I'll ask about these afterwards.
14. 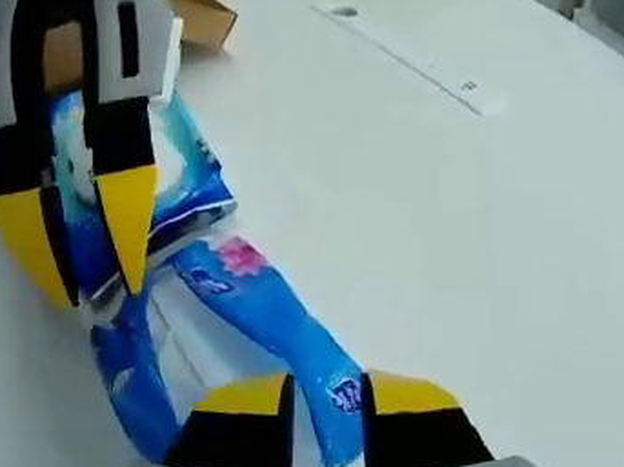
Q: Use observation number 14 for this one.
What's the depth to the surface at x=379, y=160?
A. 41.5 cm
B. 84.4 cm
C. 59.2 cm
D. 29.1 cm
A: D
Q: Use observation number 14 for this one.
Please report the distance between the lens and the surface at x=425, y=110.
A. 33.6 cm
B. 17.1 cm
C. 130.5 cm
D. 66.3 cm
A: A
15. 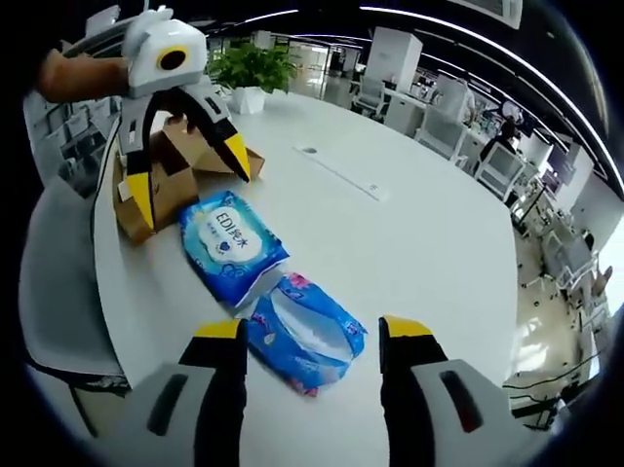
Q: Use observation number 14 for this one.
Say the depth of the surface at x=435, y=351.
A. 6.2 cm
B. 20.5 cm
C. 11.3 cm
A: B
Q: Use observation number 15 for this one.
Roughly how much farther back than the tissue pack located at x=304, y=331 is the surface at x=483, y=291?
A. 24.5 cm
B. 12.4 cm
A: B
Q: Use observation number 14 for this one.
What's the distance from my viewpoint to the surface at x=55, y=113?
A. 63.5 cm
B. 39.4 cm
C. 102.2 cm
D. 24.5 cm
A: D
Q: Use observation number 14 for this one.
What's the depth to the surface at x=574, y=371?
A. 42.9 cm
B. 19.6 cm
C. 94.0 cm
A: B
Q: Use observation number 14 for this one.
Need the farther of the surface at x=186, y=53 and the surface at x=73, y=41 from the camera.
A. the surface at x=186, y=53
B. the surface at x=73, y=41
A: A
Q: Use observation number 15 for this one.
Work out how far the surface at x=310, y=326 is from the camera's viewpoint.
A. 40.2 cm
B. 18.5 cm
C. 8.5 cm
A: B
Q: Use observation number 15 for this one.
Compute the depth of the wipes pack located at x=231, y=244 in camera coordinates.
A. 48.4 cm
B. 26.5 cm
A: B
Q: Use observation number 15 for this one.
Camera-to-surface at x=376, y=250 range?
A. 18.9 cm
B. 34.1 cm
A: B
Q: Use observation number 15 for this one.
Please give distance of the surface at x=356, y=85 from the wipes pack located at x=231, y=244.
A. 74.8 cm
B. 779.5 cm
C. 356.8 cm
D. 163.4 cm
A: C
